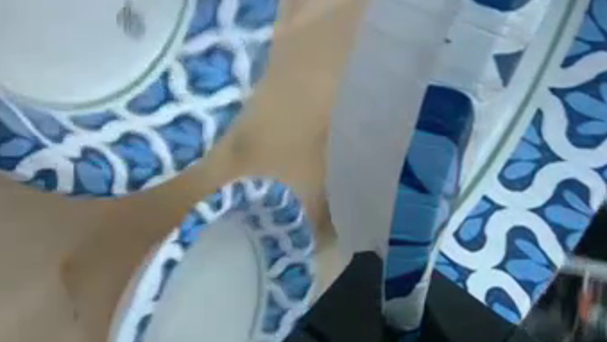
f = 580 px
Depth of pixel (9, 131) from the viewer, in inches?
I'd say 7.2 in.
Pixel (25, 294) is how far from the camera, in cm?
It's roughly 25.1 cm from the lens.
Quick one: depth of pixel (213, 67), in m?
Pixel (213, 67) sits about 0.279 m away.
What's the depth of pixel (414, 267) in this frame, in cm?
About 7.9 cm.
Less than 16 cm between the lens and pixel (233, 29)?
no
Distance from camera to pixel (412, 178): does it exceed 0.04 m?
yes
